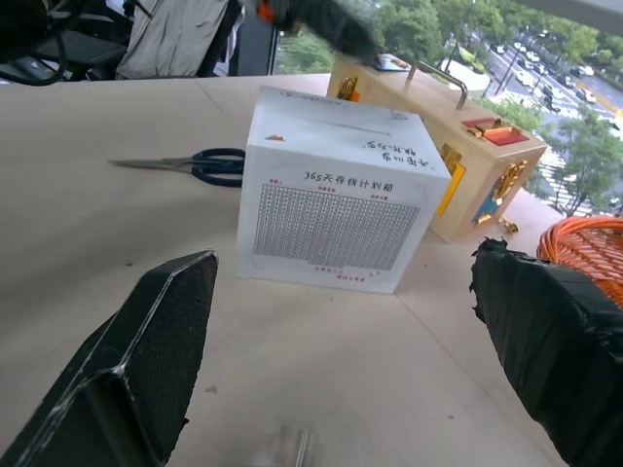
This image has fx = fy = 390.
For the surface at (x=585, y=450) and the surface at (x=615, y=239), which is farther from the camera?
the surface at (x=615, y=239)

What depth does the camera see the surface at (x=348, y=322) at (mm)? Roughly is fine.
361 millimetres

How far is the surface at (x=312, y=378) from me, looking through this camera (mm)? Roughly is fine.
312 millimetres

Is the surface at (x=207, y=97) more distant from the camera than 300 millimetres? (Y/N)
Y

please estimate depth for the surface at (x=326, y=396)
Use mm. Roughly is fine.
302 millimetres

I want to know how far the surface at (x=215, y=97) is from the camera. Use mm. Roughly is fine.
646 millimetres

how far the surface at (x=585, y=450) from the surface at (x=312, y=378)
Use mm. Roughly is fine.
265 millimetres

